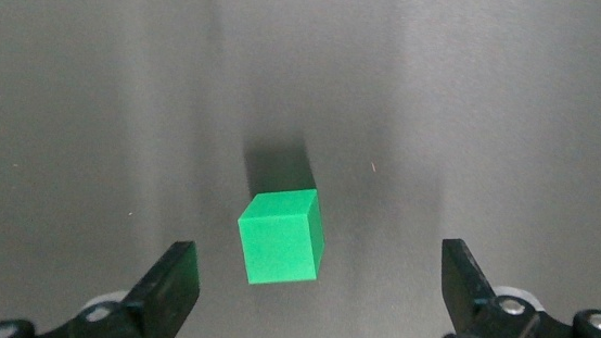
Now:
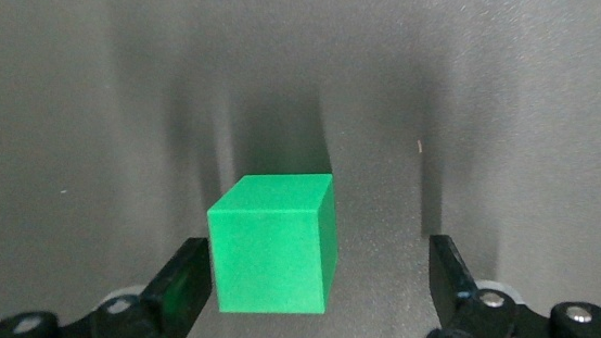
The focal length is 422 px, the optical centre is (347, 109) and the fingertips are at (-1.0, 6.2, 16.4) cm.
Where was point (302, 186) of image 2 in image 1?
[296, 198]
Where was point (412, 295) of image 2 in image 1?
[377, 266]
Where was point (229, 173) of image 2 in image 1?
[246, 193]
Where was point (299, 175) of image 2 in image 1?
[295, 191]
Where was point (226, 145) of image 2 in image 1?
[243, 174]
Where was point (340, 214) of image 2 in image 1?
[323, 216]
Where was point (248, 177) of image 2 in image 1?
[260, 195]
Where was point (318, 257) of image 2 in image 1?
[310, 245]
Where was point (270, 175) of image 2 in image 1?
[275, 192]
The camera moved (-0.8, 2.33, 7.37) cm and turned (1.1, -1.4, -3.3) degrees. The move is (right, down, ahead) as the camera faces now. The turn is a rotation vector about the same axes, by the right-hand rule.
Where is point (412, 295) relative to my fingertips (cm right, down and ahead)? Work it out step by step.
In image 1: (377, 266)
Lens distortion: small
Without the rotation = (377, 266) rotated by (-1.1, 1.4, 3.3) degrees = (378, 277)
Shift in x = 378 - 412 = -34 px
Pixels from centre = 378 - 347 = 31 px
Depth = (focal length × move right - pixels from centre × move ahead) / shift = (422 × (-0.8) - 31 × 7.37) / (-34) = (-337.6 - 228.47) / (-34) = -566.07 / (-34) = 16.6 cm
Right of the camera = (x - centre x) × depth / focal length = (412 - 347) × 16.6 / 422 = 2.6 cm
Down from the camera = (y - centre y) × depth / focal length = (295 - 109) × 16.6 / 422 = 7.3 cm
From the fingertips = (right, down, depth) - fingertips = (2.6, 7.3, 16.6) - (-1.0, 6.2, 16.4) = (3.6, 1.1, 0.2) cm
Is that point where the fingertips would close? maybe
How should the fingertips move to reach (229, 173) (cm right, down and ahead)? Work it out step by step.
In image 1: (246, 193)
Lens distortion: small
Without the rotation = (246, 193) rotated by (-1.1, 1.4, 3.3) degrees = (252, 195)
Shift in x = 252 - 229 = 23 px
Pixels from centre = 252 - 347 = -95 px
Depth = (focal length × move right - pixels from centre × move ahead) / shift = (422 × (-0.8) - (-95) × 7.37) / 23 = (-337.6 - (-700.15)) / 23 = 362.55 / 23 = 15.8 cm
Right of the camera = (x - centre x) × depth / focal length = (229 - 347) × 15.8 / 422 = -4.4 cm
Down from the camera = (y - centre y) × depth / focal length = (173 - 109) × 15.8 / 422 = 2.4 cm
From the fingertips = (right, down, depth) - fingertips = (-4.4, 2.4, 15.8) - (-1.0, 6.2, 16.4) = (-3.4, -3.8, -0.6) cm
Is that point where the fingertips would close? no
